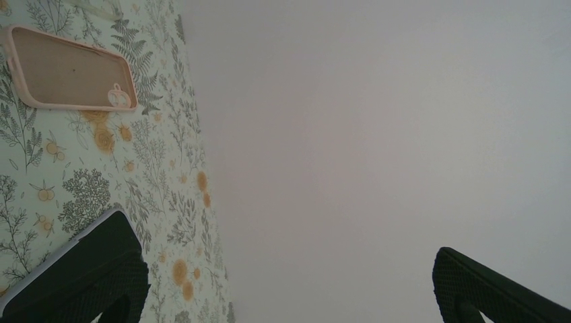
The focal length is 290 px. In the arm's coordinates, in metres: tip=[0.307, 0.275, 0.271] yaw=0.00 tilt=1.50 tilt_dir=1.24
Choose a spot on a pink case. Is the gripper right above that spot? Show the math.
Pink case: pixel (70, 75)
Spot straight below the gripper: left of the image
Error right in the image ≈ -0.001 m
Error up in the image ≈ 0.243 m
Image right, in the arm's axes = (cos(yaw), sin(yaw)) = (cos(0.00), sin(0.00)) = (1.000, 0.000)
Image up, in the arm's axes = (-sin(yaw), cos(yaw)) = (0.000, 1.000)
Move = error right × image right + error up × image up = -0.001 × (1.000, 0.000) + 0.243 × (0.000, 1.000) = (-0.001, 0.243) m
Target = tip + move = (0.307, 0.275) + (-0.001, 0.243) = (0.306, 0.518) m
Length of the move = √((-0.001)² + 0.243²) = 0.243 m
Lined up (within 0.02 m)? 0.243 ≥ 0.02, so no
